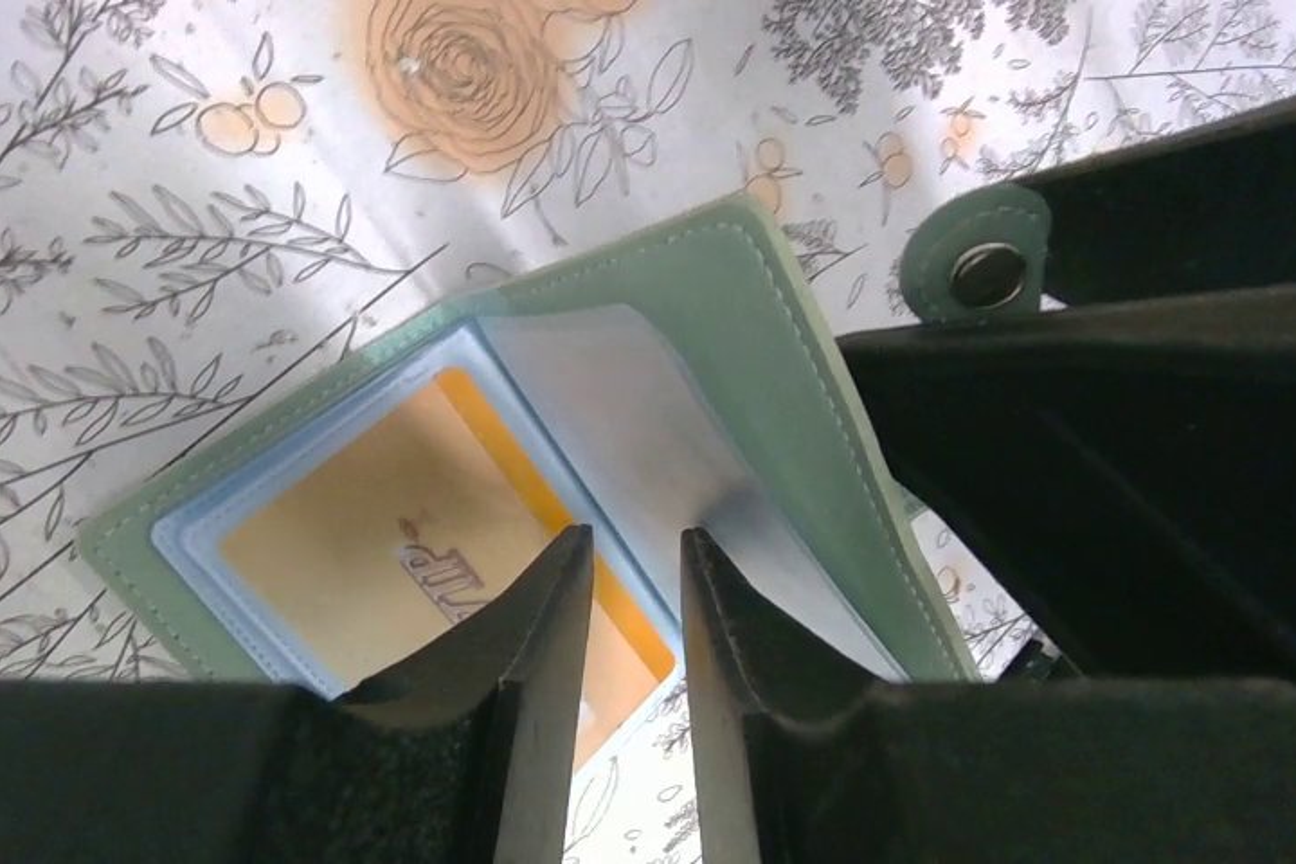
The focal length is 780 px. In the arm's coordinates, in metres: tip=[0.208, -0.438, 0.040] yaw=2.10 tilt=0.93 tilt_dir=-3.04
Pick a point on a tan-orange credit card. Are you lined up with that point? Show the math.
Tan-orange credit card: at (407, 530)
Spot straight below the gripper: (575, 516)
Error right in the picture ≈ -0.037 m
Error up in the picture ≈ 0.001 m
Picture right, in the arm's axes = (cos(yaw), sin(yaw)) = (cos(2.10), sin(2.10)) = (-0.505, 0.863)
Picture up, in the arm's axes = (-sin(yaw), cos(yaw)) = (-0.863, -0.505)
Move = error right × picture right + error up × picture up = -0.037 × (-0.505, 0.863) + 0.001 × (-0.863, -0.505) = (0.018, -0.032) m
Target = tip + move = (0.208, -0.438) + (0.018, -0.032) = (0.226, -0.470) m
Distance to move = √(0.018² + (-0.032)²) = 0.037 m
Lined up (within 0.02 m)? 0.037 ≥ 0.02, so no
